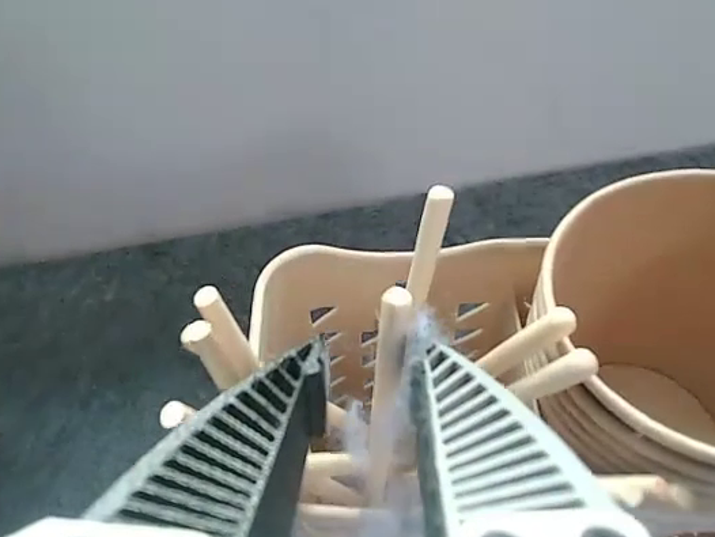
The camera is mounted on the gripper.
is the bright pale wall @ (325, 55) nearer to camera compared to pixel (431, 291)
No.

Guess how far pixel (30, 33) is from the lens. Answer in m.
0.279

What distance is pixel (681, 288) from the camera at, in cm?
17.5

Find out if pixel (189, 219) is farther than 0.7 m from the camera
No.

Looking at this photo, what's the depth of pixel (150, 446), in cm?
30.5

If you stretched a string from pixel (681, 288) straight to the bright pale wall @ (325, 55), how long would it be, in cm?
21.4

